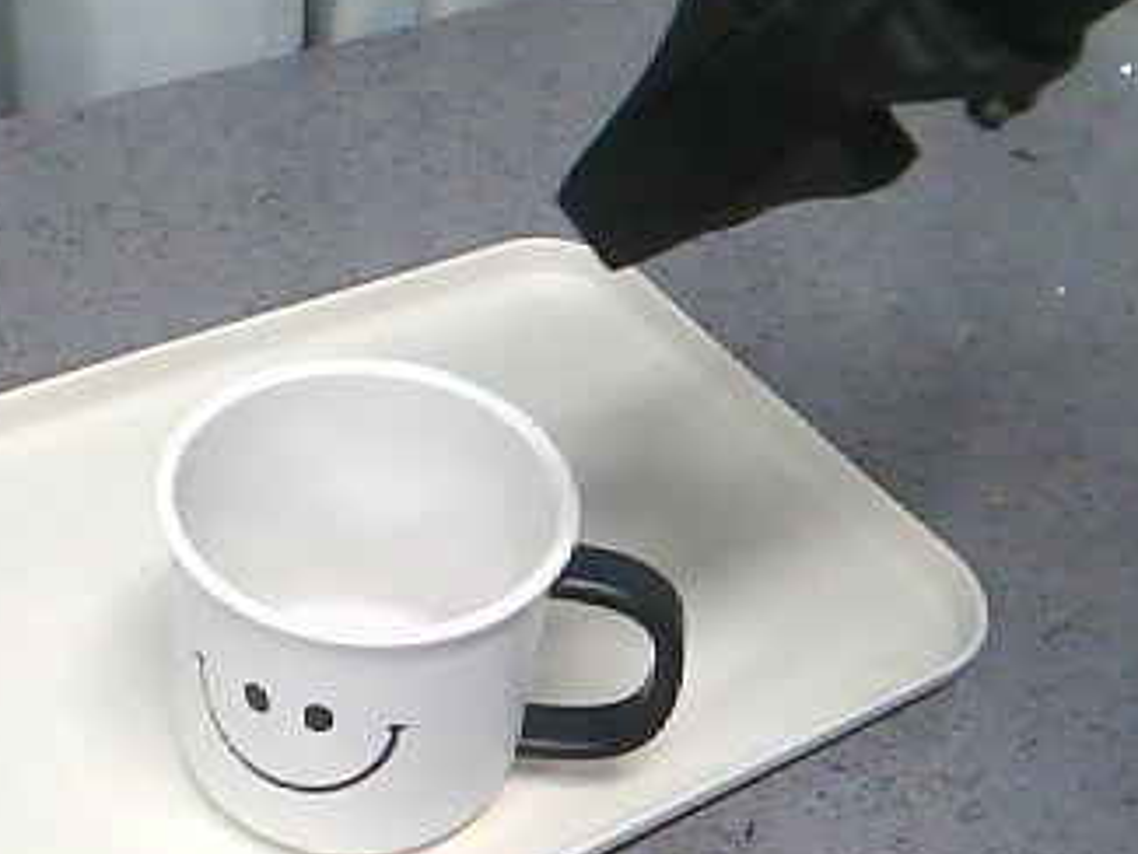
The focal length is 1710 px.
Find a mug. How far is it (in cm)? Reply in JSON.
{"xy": [365, 512], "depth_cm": 44.0}
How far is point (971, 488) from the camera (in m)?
0.54
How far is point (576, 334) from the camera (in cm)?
57.4
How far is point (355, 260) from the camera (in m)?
0.59
